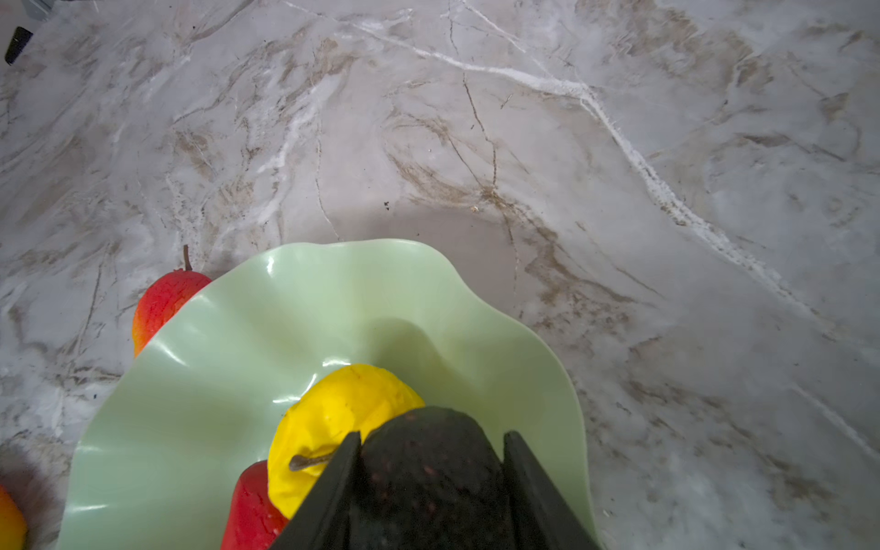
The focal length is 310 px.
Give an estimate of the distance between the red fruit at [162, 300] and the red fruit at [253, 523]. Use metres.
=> Looks like 0.134m.
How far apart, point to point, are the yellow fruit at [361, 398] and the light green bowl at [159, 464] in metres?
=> About 0.120m, straight-line.
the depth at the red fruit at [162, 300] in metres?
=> Maybe 0.190m.
